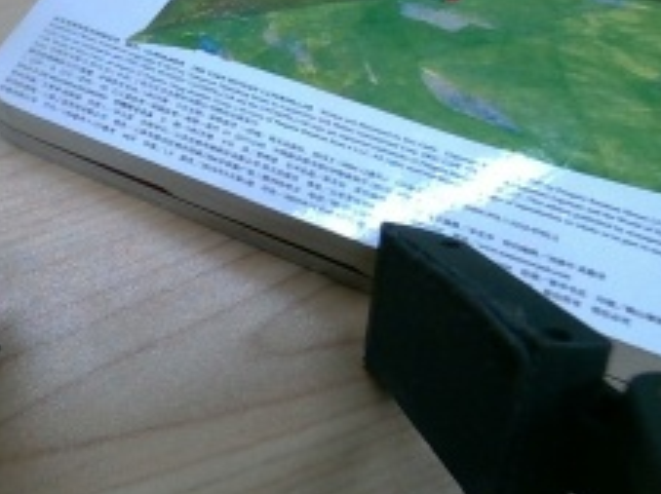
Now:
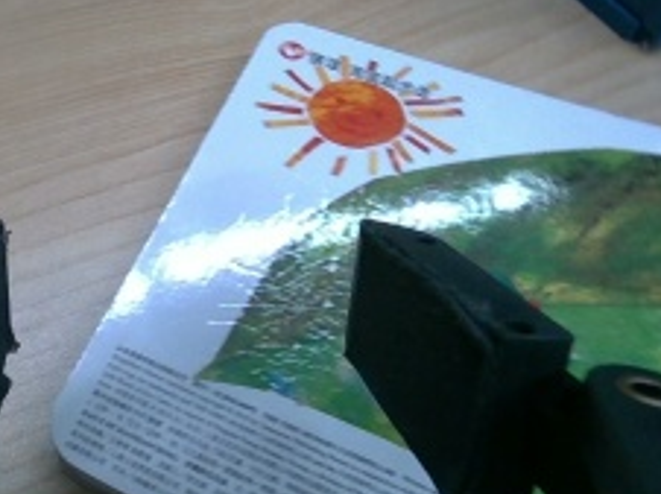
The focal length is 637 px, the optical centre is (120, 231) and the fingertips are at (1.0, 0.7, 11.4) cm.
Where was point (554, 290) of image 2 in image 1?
out of view
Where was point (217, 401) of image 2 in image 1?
[148, 57]
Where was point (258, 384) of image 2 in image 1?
[188, 45]
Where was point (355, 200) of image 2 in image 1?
out of view
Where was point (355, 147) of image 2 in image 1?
out of view
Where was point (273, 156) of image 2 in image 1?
out of view
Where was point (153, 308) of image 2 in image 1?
out of view
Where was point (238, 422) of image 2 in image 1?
[166, 72]
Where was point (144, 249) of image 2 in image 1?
out of view
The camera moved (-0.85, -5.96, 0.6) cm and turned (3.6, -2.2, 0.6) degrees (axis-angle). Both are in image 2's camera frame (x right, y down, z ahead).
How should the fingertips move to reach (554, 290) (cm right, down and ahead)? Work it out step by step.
In image 1: out of view, so can't triangulate
Depth by eye ≈ 13.3 cm
Right of the camera ≈ 9.2 cm
Down from the camera ≈ 1.3 cm
Offset = (right, down, depth) − fingertips = (9.2, 1.3, 13.3) − (1.0, 0.7, 11.4) = (8.2, 0.6, 1.9) cm
If I closed now, would that point be between the fingertips? no
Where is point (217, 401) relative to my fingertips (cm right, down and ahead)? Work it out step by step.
In image 1: (148, 57)
Lens distortion: small
With the camera's turn undone = (148, 57) rotated by (-3.6, 2.2, -0.6) degrees = (170, 99)
Shift in y = 99 − 401 = -302 px
Pixels from centre = 99 − 231 = -132 px
Depth = (focal length × move down − pixels from centre × move ahead) ÷ shift = (637 × (-5.96) − (-132) × 0.6) ÷ (-302) = (-3796.52 − (-79.2)) ÷ (-302) = -3717.32 ÷ (-302) = 12.3 cm
Right of the camera = (x − centre x) × depth ÷ focal length = (217 − 120) × 12.3 ÷ 637 = 1.9 cm
Down from the camera = (y − centre y) × depth ÷ focal length = (401 − 231) × 12.3 ÷ 637 = 3.3 cm
Offset = (right, down, depth) − fingertips = (1.9, 3.3, 12.3) − (1.0, 0.7, 11.4) = (0.9, 2.6, 0.9) cm
If I closed now, would that point be between the fingertips? no
